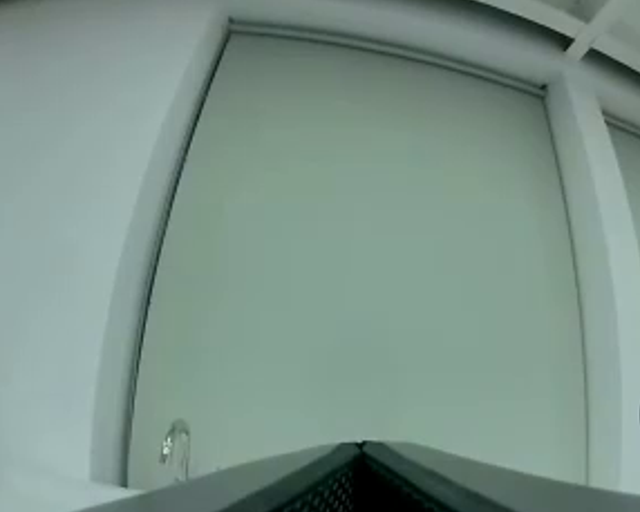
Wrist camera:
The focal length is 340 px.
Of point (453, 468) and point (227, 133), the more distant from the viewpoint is point (227, 133).
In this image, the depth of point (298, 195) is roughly 109.1 centimeters.
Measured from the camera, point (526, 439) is 89.2 centimeters away.
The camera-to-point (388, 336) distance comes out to 96.9 centimeters.
